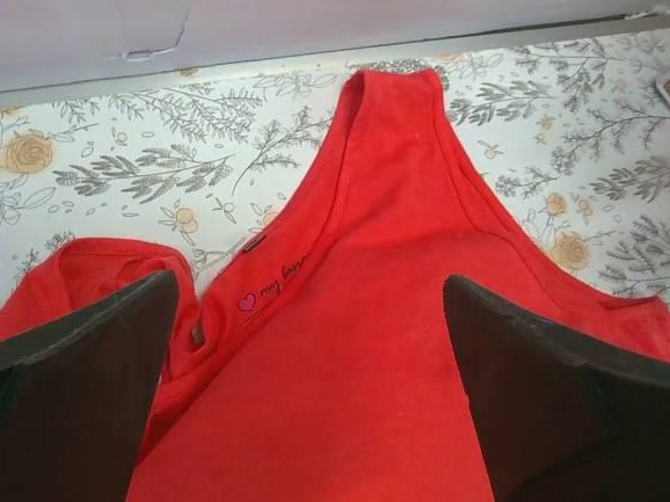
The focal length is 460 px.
Query: In 3D, how far are the fingertips from the red cloth at x=320, y=392 in mm?
Result: 118 millimetres
